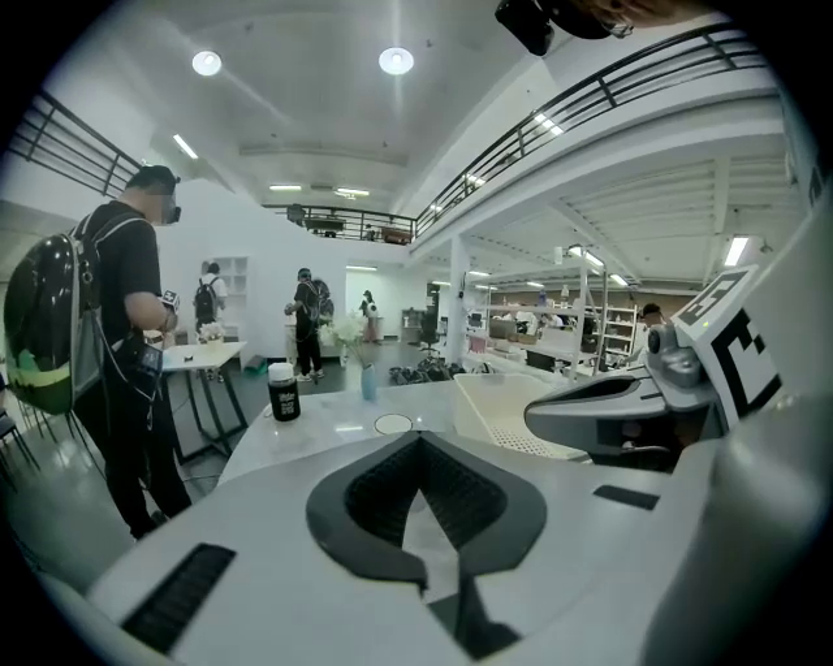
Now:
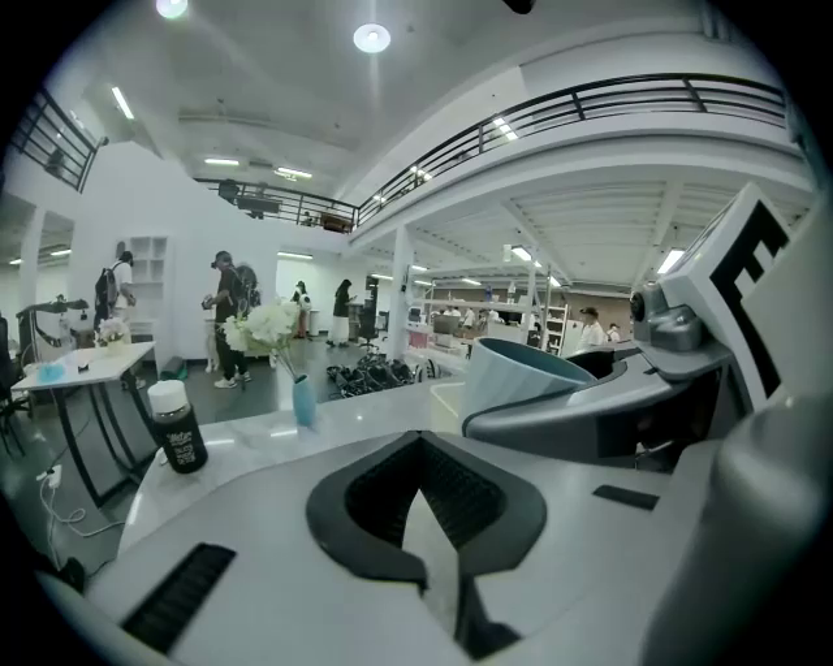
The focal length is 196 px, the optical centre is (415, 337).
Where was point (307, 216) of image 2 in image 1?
[369, 231]
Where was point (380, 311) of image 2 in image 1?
[442, 317]
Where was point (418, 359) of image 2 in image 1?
[475, 363]
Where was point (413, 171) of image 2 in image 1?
[464, 178]
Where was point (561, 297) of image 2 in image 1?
[630, 297]
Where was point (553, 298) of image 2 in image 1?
[618, 299]
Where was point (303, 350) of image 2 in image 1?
[371, 353]
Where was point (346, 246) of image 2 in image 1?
[407, 257]
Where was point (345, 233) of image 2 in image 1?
[405, 245]
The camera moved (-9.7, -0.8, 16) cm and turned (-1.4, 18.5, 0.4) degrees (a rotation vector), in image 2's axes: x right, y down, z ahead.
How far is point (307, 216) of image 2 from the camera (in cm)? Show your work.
Match in image 1: (369, 231)
Lens distortion: too large to triangulate
Depth by eye ≈ 390.5 cm
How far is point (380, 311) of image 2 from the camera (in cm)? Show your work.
Match in image 1: (442, 317)
Lens distortion: small
Corrected for the turn = (442, 317) rotated by (1.4, -18.5, -0.4) degrees = (378, 312)
Shift in x = 378 - 380 = -2 px, too small to triangulate
Depth by eye ≈ 565.5 cm
